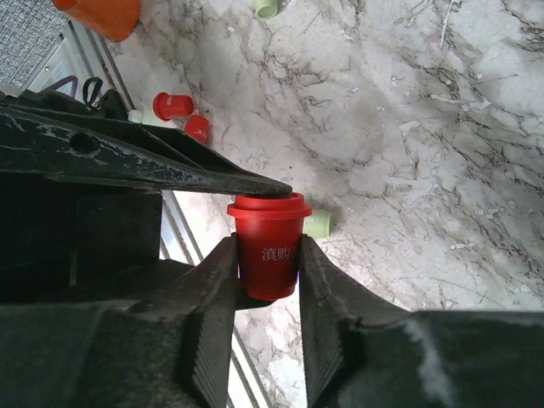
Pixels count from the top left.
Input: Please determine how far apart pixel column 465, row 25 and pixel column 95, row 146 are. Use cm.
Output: Roughly 32.1cm
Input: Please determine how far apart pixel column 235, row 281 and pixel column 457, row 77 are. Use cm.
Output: Roughly 28.6cm
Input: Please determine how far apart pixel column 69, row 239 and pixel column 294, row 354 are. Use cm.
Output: Roughly 25.2cm
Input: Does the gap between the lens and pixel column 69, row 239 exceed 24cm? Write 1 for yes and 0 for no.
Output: 0
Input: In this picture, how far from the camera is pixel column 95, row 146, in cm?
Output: Roughly 11.8cm
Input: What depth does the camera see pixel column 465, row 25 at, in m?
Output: Roughly 0.292m
